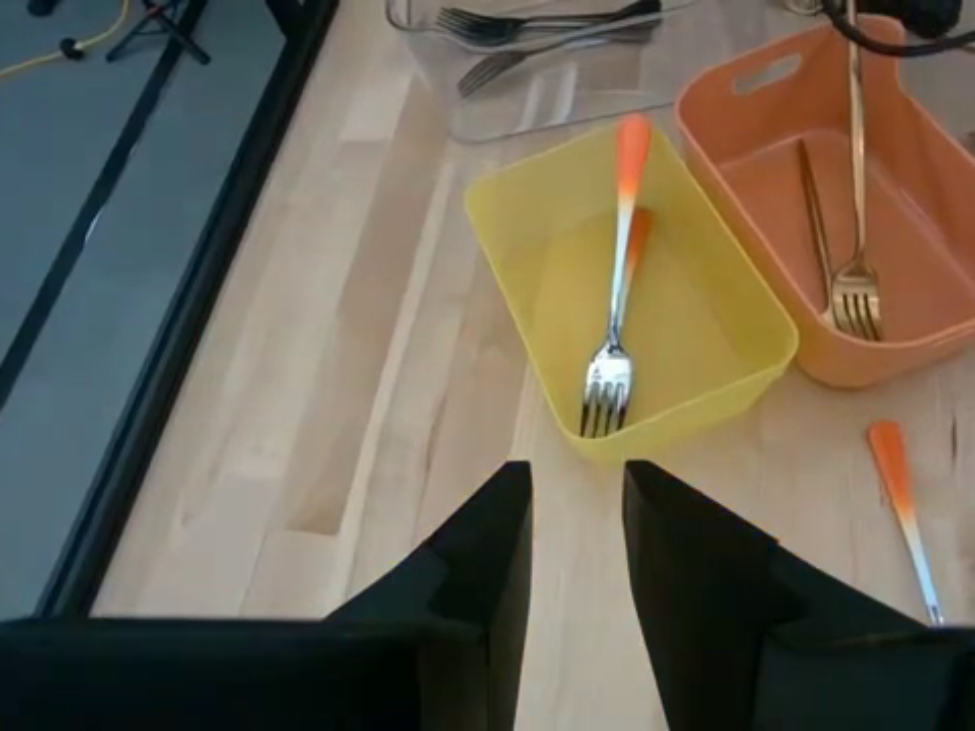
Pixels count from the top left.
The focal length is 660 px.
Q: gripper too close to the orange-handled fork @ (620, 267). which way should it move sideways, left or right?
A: left
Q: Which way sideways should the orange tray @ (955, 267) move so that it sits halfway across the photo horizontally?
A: left
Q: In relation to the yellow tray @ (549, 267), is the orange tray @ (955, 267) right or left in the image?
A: right
